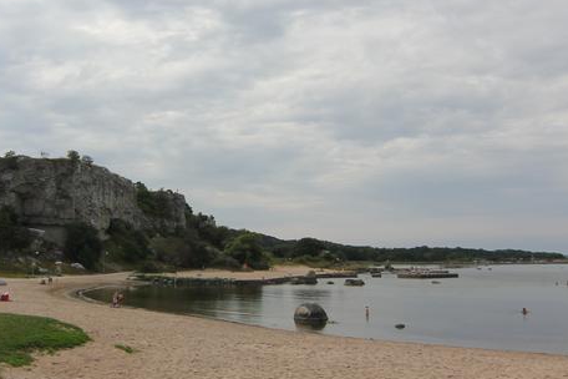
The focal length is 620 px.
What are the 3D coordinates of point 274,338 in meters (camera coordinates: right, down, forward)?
(-0.54, 6.51, 26.89)

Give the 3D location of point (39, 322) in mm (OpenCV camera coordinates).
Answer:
(-7857, 4280, 18856)

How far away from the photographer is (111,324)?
25066mm

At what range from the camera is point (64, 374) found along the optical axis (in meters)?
12.9

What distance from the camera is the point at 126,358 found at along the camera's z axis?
16.3m

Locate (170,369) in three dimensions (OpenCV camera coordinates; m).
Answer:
(-2.94, 4.60, 15.38)

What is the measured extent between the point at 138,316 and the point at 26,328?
55.2 ft

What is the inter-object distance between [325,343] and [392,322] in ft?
63.6

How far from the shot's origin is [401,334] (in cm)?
3724

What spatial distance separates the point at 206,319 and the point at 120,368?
23.2m

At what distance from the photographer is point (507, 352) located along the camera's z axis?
93.6 ft

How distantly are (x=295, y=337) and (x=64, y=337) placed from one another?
14238mm

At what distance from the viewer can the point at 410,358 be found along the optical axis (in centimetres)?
2208

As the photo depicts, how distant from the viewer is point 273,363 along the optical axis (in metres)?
18.2

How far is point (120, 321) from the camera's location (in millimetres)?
27634

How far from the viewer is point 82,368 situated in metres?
13.9

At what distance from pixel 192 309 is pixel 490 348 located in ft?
77.1
